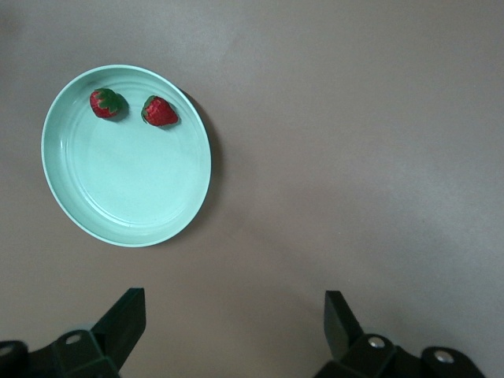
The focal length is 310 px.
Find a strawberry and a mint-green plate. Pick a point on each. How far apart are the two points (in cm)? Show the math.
Strawberry: pixel (158, 113), depth ≈ 31.4 cm
Mint-green plate: pixel (130, 179), depth ≈ 35.8 cm
Difference across the image ≈ 8.1 cm
Depth difference = 35.8 - 31.4 = 4.4 cm
Distance = √(difference across the image² + depth difference²) = √(8.1² + 4.4²) = 9.2 cm
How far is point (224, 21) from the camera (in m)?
0.315
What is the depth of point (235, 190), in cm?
34.9
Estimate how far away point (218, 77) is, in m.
0.327
